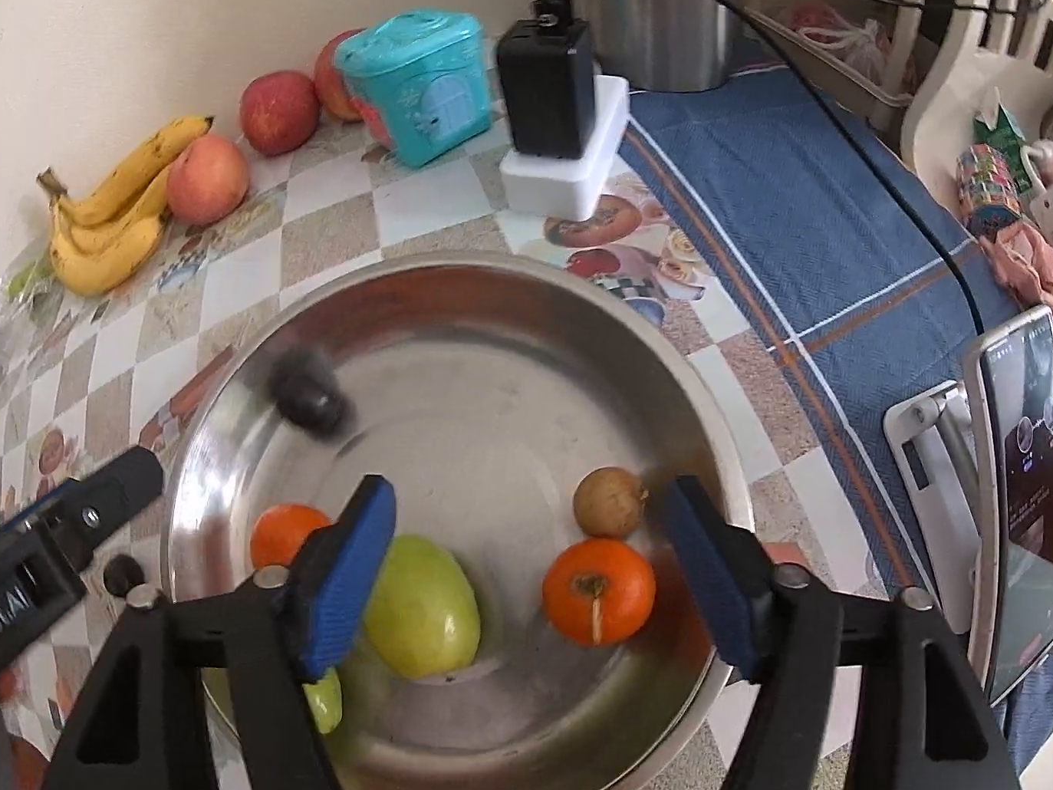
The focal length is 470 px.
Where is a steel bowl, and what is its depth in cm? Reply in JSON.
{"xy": [492, 378], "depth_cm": 20.1}
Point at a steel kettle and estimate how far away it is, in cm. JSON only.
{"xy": [659, 32], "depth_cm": 26.7}
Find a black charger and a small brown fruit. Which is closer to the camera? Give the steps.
Black charger: at (544, 57), depth ≈ 17.2 cm
Small brown fruit: at (607, 503), depth ≈ 14.9 cm
Depths: 14.9 < 17.2
Closer: small brown fruit
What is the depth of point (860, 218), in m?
0.220
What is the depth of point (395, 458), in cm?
19.2
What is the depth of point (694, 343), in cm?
19.7
